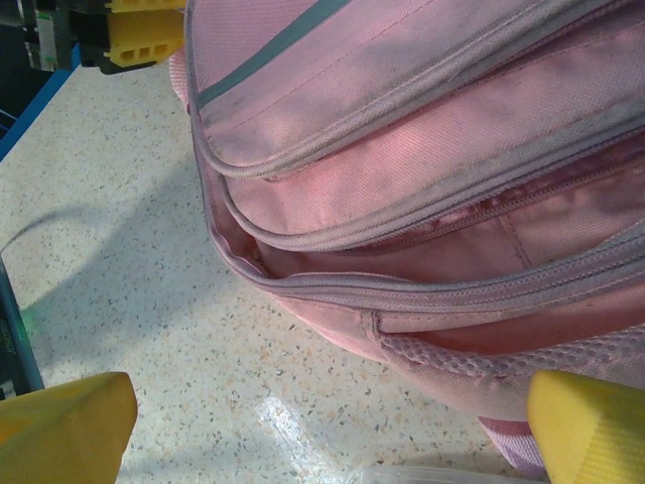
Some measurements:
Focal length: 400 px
<question>Which way in the image, up or down, should the robot move the grey-green trim strip near (274, 44) to put it at the bag near (421, 166)?</question>
<answer>down</answer>
<question>In this photo, with respect to the bag near (421, 166), does the grey-green trim strip near (274, 44) appear left or right?</question>
<answer>left</answer>
<question>Will moving the gripper forward by 60 mm undershoot the grey-green trim strip near (274, 44) at the fingertips? Reply YES or NO.</question>
<answer>YES</answer>
